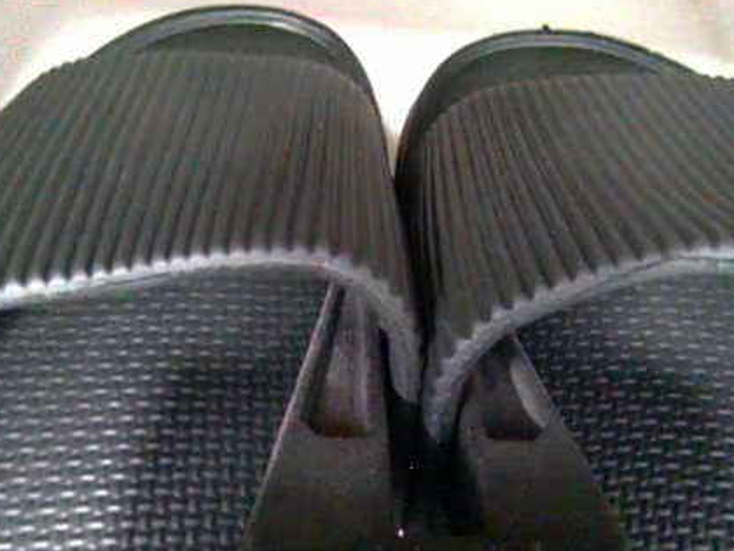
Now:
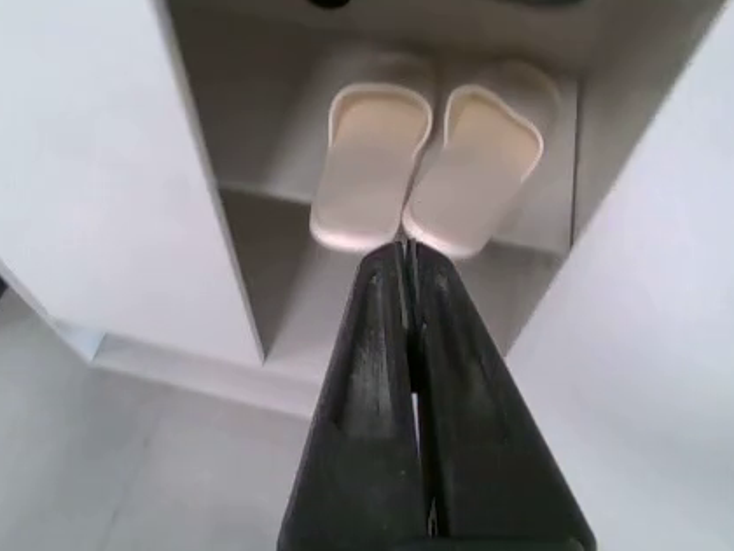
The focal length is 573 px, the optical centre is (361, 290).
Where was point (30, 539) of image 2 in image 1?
out of view
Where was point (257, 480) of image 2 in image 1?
out of view
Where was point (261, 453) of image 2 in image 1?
out of view
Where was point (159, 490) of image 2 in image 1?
out of view
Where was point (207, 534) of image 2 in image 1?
out of view
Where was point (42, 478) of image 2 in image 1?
out of view
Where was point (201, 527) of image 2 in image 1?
out of view
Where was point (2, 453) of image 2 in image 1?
out of view
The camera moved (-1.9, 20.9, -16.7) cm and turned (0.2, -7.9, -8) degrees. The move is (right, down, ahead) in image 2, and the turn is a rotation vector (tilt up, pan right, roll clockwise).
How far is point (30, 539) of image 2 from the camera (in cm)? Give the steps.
Match in image 1: out of view, so can't triangulate
Estimated depth ≈ 75.1 cm
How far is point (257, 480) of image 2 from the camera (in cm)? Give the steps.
Match in image 1: out of view, so can't triangulate
Estimated depth ≈ 78.2 cm
